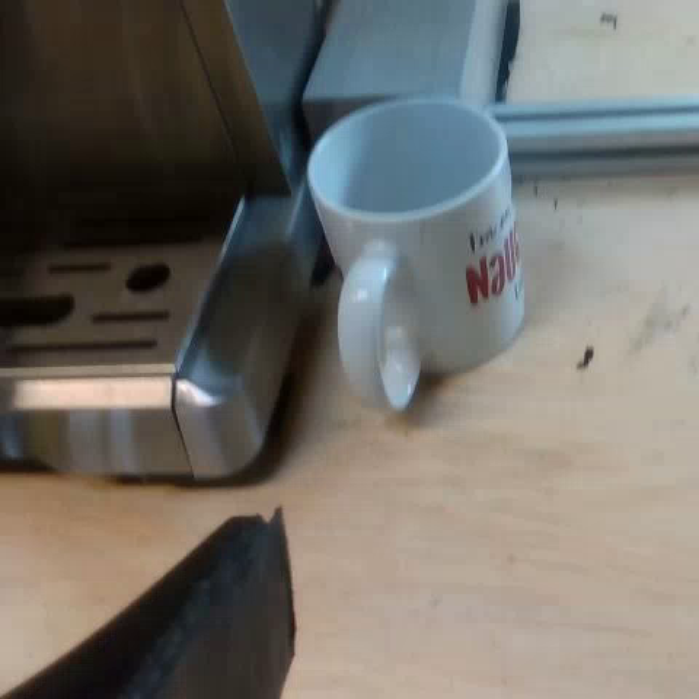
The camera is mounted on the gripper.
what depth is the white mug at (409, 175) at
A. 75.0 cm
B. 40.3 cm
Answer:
B. 40.3 cm
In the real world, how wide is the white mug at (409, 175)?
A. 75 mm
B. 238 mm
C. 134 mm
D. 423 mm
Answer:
A. 75 mm
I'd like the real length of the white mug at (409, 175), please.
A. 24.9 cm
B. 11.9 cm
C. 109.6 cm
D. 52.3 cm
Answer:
B. 11.9 cm
